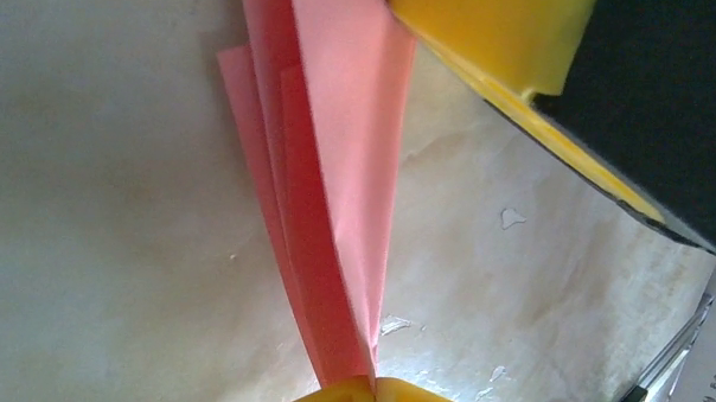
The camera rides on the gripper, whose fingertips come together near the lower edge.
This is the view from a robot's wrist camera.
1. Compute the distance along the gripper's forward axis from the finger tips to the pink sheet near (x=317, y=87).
Approximately 1 cm.
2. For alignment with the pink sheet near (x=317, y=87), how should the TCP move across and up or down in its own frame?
1 cm to the left and 6 cm up.
